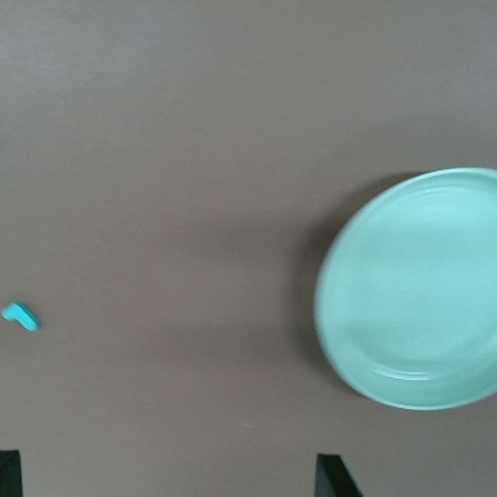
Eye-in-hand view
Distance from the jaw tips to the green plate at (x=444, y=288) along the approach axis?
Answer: Roughly 0.242 meters.
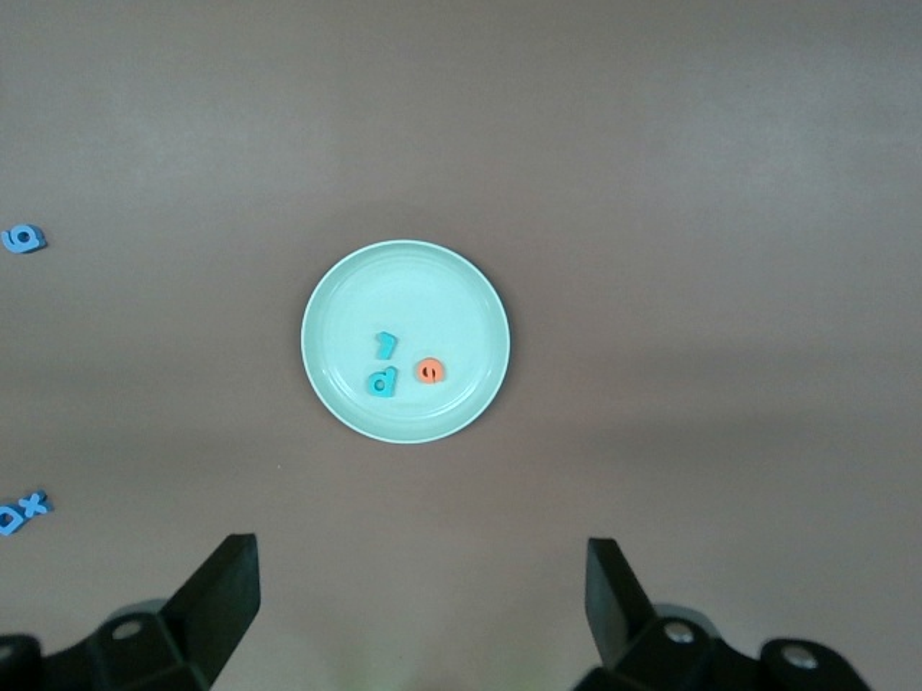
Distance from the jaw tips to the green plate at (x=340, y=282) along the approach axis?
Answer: Roughly 0.380 meters.
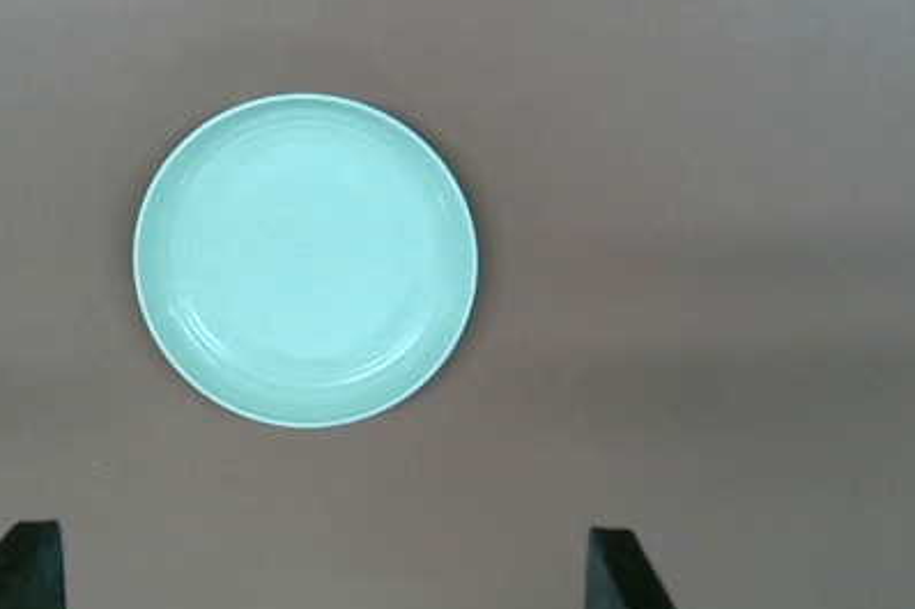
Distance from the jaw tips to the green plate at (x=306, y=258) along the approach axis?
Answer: Roughly 0.371 meters.
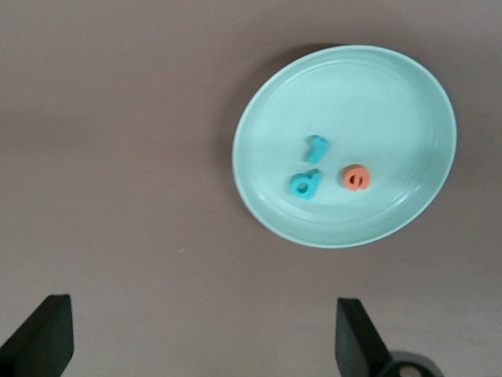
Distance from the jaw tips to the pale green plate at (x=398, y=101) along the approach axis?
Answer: Roughly 0.242 meters.
